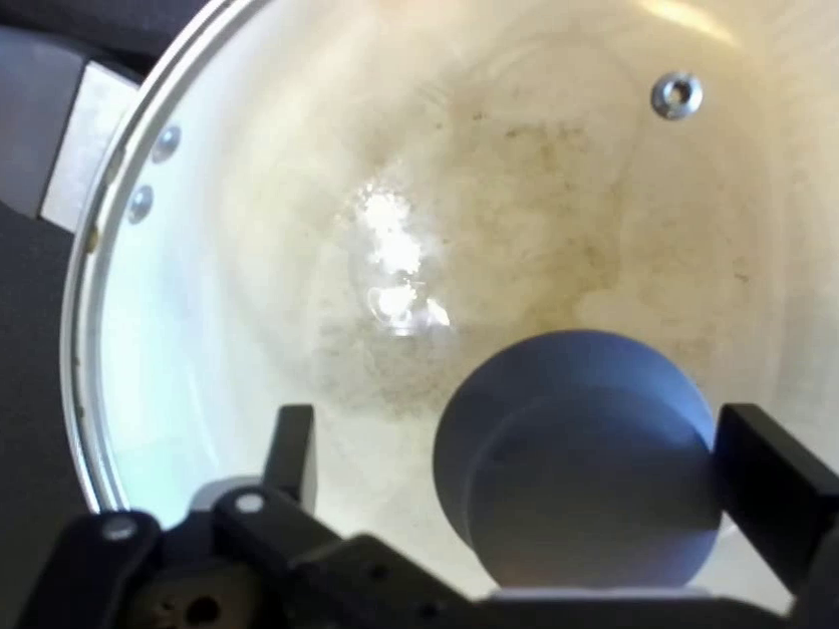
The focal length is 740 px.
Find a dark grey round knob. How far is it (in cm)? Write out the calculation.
Pixel: (581, 457)
Endpoints: (434, 459), (712, 459)
Size in the image = 712 - 434 = 278 px
Physical size ≈ 5.9 cm
Depth = focal length × physical size / size in the image = 740 × 5.9 / 278 = 15.7 cm
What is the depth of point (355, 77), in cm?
24.0
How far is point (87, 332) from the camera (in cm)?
19.9
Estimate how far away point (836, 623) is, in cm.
8.2
